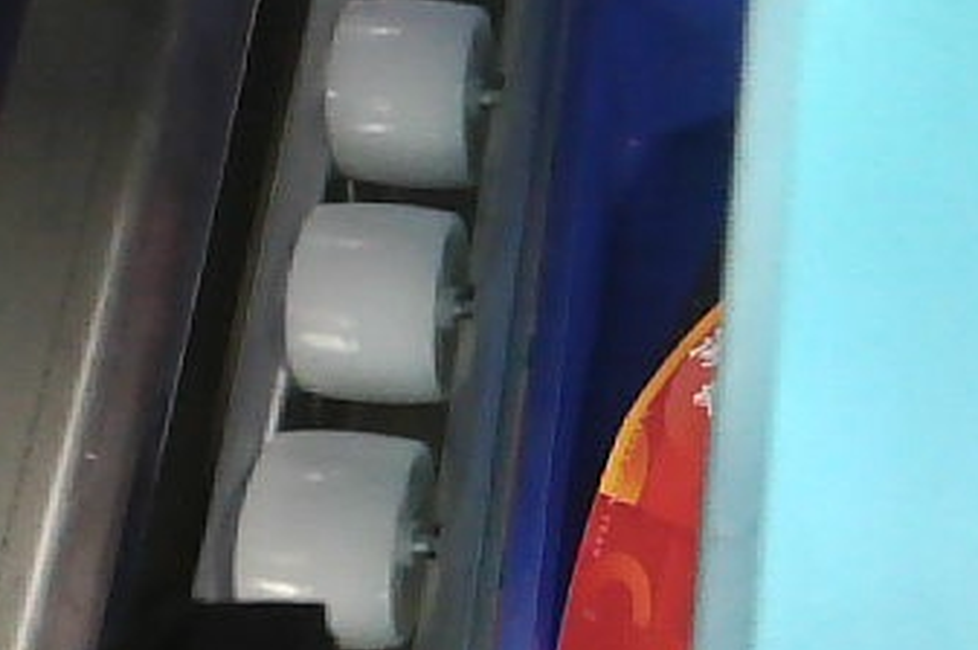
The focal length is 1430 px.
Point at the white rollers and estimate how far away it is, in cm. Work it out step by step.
Position in the image: (384, 300)
Edge pixels: (375, 204), (375, 401)
Span in the image = 401 - 204 = 197 px
True span ~ 3.3 cm
Distance = focal length * true span / span in the image = 1430 * 3.3 / 197 = 24.0 cm
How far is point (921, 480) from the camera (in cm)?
22.9
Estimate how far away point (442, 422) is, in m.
0.240
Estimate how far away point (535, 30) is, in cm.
25.9
